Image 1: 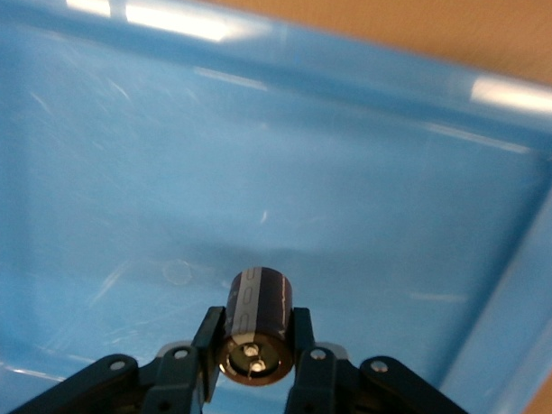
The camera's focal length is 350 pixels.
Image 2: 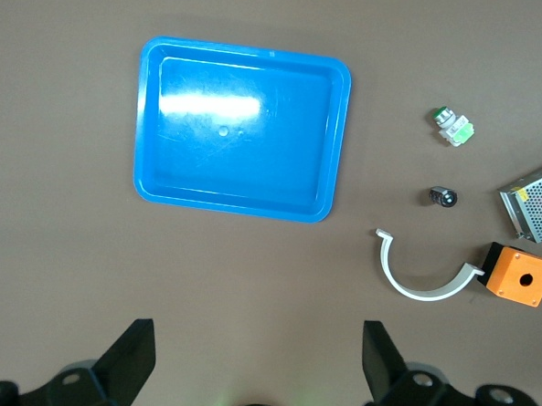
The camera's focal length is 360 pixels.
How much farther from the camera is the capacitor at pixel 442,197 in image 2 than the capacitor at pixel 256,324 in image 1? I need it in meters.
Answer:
0.420
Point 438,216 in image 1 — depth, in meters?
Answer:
0.174
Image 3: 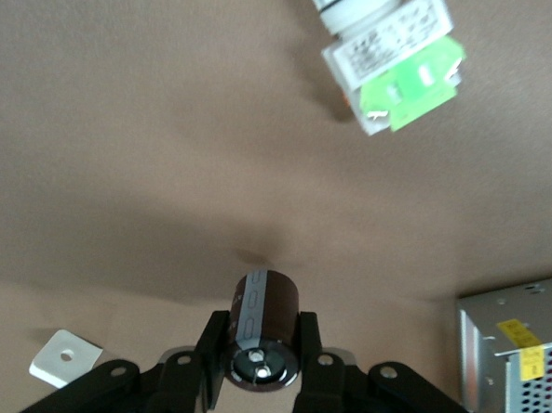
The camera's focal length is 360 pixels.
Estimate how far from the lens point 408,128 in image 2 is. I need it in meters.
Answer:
0.581
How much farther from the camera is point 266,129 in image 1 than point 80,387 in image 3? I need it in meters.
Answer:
0.060
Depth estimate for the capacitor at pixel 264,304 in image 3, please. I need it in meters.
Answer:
0.144
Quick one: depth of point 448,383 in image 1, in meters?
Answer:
0.211
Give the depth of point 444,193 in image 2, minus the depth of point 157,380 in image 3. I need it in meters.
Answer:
0.435
